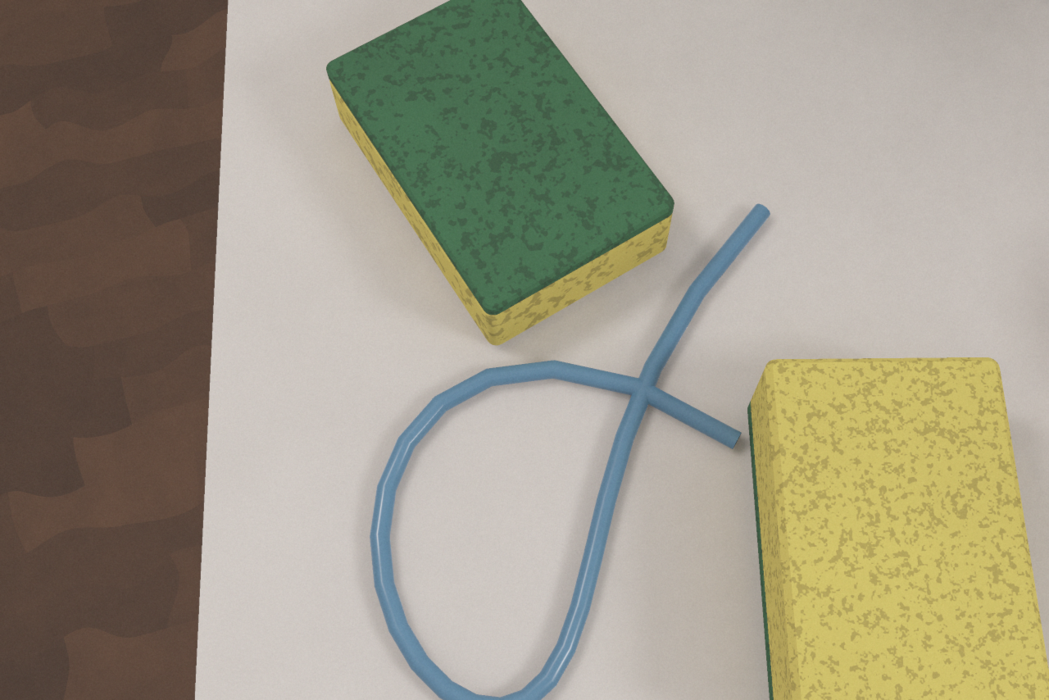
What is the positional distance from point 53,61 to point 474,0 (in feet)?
3.60

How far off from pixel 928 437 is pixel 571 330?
0.395 ft

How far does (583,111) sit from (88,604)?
35.69 inches

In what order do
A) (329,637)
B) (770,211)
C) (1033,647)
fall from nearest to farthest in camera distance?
(1033,647), (329,637), (770,211)

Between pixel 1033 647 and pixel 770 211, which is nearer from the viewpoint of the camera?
pixel 1033 647

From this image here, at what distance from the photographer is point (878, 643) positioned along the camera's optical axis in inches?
13.16

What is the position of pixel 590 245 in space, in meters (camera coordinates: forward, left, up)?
(0.390, -0.021, 0.033)

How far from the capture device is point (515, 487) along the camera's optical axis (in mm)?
393

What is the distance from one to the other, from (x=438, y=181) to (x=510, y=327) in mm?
53

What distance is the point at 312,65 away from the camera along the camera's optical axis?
17.97 inches

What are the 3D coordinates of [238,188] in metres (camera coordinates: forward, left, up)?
(0.437, 0.102, 0.057)

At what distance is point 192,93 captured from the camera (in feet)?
4.46

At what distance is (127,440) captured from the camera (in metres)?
1.21

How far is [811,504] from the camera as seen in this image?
0.35 m

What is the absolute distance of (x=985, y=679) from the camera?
330 millimetres

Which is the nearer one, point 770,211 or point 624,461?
point 624,461

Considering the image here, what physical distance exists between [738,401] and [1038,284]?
112 millimetres

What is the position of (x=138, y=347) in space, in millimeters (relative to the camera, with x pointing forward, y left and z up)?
(1243, 391, 3)

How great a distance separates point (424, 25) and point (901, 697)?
0.26m

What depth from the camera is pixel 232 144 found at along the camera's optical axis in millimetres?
444

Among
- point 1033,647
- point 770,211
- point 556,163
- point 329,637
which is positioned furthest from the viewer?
point 770,211

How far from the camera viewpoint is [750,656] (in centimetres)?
37.1
